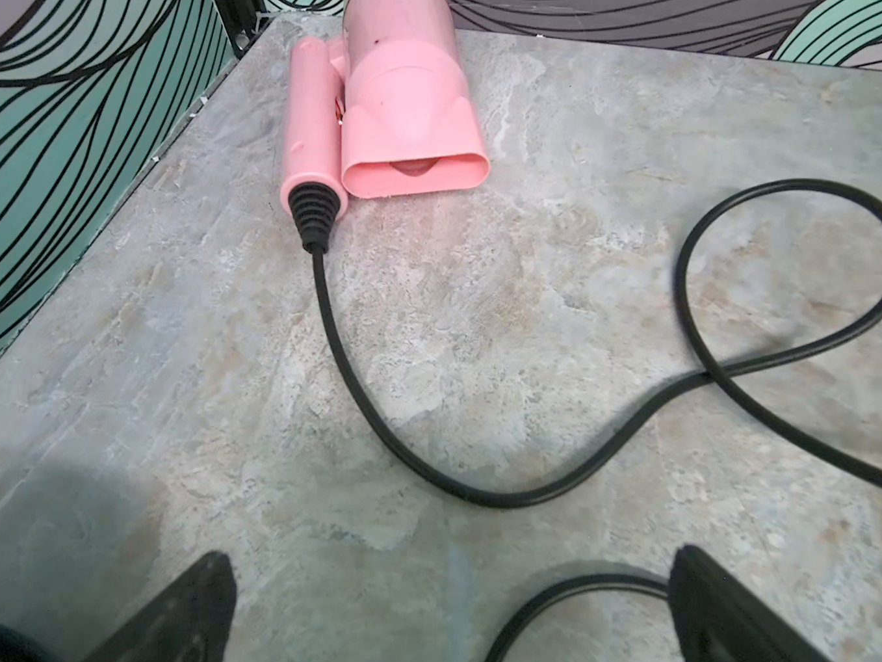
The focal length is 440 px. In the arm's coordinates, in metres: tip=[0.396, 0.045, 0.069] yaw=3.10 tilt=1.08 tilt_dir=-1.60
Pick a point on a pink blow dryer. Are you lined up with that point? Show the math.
Pink blow dryer: pixel (377, 139)
Going straight down, the gripper lands at: (455, 591)
Error right in the image ≈ -0.035 m
Error up in the image ≈ 0.171 m
Image right, in the arm's axes = (cos(yaw), sin(yaw)) = (cos(3.10), sin(3.10)) = (-0.999, 0.042)
Image up, in the arm's axes = (-sin(yaw), cos(yaw)) = (-0.042, -0.999)
Move = error right × image right + error up × image up = -0.035 × (-0.999, 0.042) + 0.171 × (-0.042, -0.999) = (0.028, -0.172) m
Goal = tip + move = (0.396, 0.045) + (0.028, -0.172) = (0.424, -0.127) m
Distance to move = √(0.028² + (-0.172)²) = 0.174 m
Lined up (within 0.02 m)? 0.174 ≥ 0.02, so no
